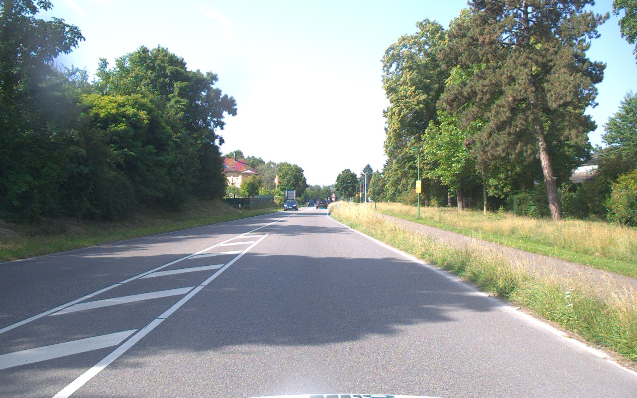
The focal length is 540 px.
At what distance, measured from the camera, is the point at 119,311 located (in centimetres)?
734

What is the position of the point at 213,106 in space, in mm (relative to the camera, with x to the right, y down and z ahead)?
(-9519, -7314, 46081)

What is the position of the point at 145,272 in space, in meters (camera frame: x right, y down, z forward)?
(-3.69, 1.51, 11.10)

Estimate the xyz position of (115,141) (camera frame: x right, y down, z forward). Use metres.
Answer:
(-11.23, -2.81, 28.94)

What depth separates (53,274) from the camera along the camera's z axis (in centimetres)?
1093

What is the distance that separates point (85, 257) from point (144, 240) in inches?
211

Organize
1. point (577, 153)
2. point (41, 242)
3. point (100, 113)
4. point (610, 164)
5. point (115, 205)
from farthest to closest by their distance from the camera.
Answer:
point (577, 153), point (610, 164), point (100, 113), point (115, 205), point (41, 242)

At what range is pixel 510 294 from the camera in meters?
8.38

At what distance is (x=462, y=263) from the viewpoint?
11.3 m

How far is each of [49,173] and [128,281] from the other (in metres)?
13.1

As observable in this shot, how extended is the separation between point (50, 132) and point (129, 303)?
15.6 metres

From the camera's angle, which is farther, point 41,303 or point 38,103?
point 38,103

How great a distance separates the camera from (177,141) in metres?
38.4

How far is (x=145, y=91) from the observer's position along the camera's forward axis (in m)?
38.9

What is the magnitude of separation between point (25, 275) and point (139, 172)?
2058cm

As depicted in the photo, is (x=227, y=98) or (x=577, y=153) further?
(x=227, y=98)

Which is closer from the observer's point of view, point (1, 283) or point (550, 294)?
point (550, 294)

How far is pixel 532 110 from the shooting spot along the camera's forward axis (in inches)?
1095

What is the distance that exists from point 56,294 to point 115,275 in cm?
194

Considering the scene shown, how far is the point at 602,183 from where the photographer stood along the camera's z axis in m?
32.8

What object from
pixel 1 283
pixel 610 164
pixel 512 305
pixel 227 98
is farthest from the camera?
pixel 227 98

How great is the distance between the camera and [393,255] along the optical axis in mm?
15011

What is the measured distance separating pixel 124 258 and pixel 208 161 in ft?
122
